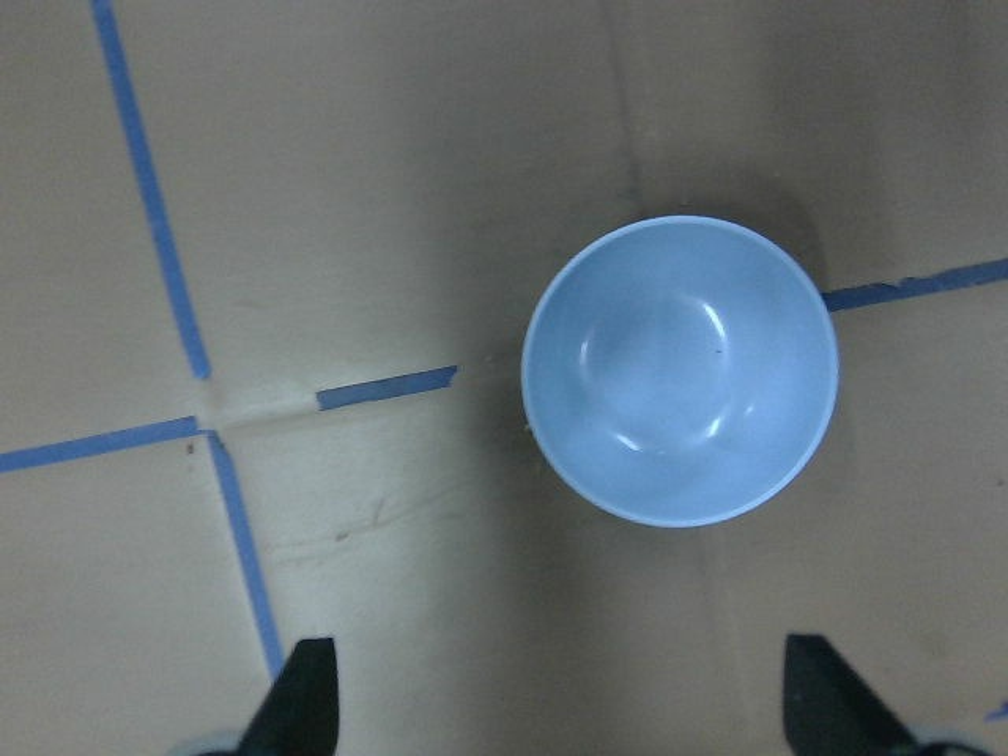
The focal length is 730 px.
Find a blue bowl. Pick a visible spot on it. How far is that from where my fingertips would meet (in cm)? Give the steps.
Where the fingertips would meet: pixel (564, 642), depth ~ 16.0 cm
Blue bowl: pixel (681, 370), depth ~ 36.3 cm
Ahead = object depth - fingertip depth = 36.3 - 16.0 = 20.3 cm
Right of the fingertips ~ 7.3 cm
Down from the fingertips ~ -6.1 cm
Distance = sqrt(ahead**2 + right**2 + down**2) = sqrt(20.3**2 + 7.3**2 + (-6.1)**2) = 22.4 cm
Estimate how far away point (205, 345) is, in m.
0.37
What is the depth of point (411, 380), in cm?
37.1
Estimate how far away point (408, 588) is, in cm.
38.7
